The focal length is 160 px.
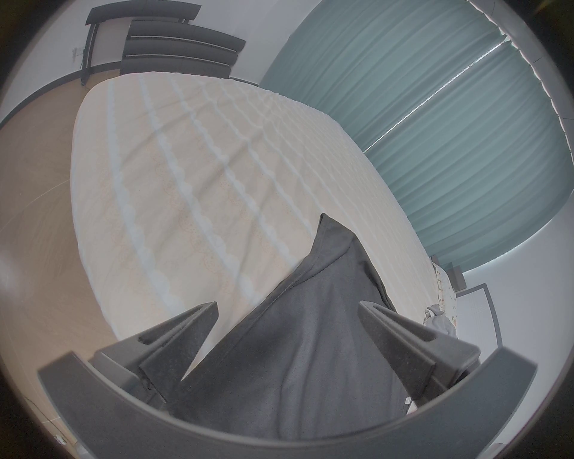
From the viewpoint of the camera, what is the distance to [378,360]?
22.1 centimetres

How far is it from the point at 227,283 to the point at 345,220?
0.30 meters

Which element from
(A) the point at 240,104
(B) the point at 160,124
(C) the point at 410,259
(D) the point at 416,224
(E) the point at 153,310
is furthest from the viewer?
(D) the point at 416,224

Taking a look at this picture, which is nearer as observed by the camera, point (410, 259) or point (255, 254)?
point (255, 254)

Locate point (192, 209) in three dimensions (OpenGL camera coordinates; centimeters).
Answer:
(-11.5, 2.5, -17.2)

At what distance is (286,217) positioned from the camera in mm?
254

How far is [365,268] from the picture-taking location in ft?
0.99

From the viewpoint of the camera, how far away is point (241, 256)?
18.3cm

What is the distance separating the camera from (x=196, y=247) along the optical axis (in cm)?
15.8

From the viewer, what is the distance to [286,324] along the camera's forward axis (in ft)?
0.55

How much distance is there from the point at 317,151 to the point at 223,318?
19.95 inches

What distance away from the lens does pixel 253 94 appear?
1.402 ft

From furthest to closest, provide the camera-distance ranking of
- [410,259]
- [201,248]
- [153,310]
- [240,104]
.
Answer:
1. [410,259]
2. [240,104]
3. [201,248]
4. [153,310]

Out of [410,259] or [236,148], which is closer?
[236,148]

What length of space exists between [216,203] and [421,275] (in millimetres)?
987

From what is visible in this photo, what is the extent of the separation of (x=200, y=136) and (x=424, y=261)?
51.52 inches

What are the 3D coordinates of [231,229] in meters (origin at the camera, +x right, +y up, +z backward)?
(-0.070, 0.000, -0.191)

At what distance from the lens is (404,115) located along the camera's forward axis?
3.184ft

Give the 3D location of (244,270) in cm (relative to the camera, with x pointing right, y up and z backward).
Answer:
(-5.0, -4.8, -17.7)

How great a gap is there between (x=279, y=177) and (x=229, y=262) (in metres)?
0.19

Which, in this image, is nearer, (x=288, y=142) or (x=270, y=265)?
(x=270, y=265)

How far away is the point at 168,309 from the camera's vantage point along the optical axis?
0.12 meters

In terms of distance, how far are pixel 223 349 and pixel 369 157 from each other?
1731mm
